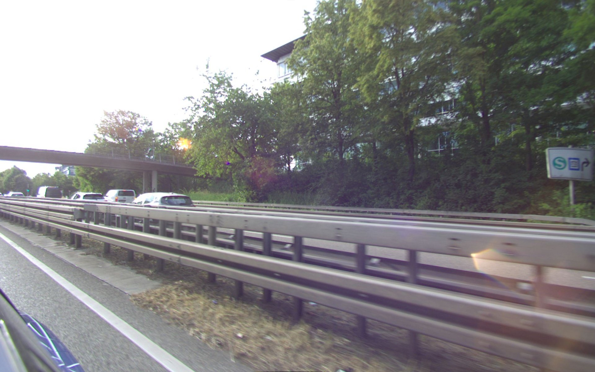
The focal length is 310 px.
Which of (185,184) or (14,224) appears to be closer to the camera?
(14,224)

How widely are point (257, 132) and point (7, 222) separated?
14.2m

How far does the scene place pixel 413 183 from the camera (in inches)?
637

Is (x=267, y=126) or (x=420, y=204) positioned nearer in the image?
(x=420, y=204)

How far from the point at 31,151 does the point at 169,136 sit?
20.5 m

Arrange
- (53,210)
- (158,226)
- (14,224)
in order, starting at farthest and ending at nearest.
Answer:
(14,224)
(53,210)
(158,226)

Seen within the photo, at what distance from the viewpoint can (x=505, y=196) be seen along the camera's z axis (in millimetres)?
12952

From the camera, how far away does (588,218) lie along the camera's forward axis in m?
9.35

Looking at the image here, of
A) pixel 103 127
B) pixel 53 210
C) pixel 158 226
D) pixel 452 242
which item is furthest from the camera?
pixel 103 127

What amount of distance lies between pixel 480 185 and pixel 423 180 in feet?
8.19

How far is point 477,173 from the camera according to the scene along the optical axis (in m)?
14.0

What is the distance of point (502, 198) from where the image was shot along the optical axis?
13.0 meters

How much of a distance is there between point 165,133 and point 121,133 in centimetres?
629

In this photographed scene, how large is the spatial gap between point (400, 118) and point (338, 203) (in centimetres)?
712

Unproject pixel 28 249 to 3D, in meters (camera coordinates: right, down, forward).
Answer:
(-6.87, 1.62, 8.02)

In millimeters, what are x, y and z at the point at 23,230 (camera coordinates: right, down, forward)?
(-10664, 1745, 12239)

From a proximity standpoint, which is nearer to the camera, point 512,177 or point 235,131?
point 512,177

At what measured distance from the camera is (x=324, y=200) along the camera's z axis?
64.6 ft

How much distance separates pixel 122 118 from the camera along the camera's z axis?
154ft

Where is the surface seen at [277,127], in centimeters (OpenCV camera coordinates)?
(-122, -435, 2402)

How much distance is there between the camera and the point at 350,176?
19.9 metres

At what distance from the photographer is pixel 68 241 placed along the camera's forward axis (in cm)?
940

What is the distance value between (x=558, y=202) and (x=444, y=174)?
450 centimetres
